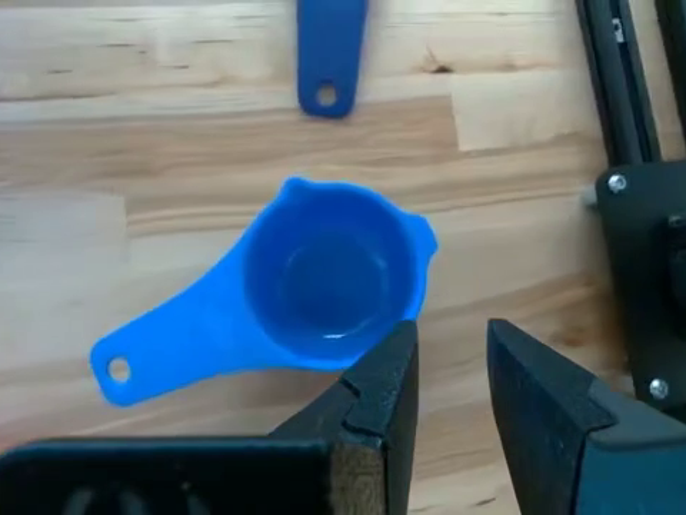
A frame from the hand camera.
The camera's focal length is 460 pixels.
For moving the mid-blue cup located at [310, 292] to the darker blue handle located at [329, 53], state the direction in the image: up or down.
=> Up.
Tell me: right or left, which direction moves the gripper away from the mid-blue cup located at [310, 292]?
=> Right.
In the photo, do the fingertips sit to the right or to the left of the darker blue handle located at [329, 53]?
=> Right.
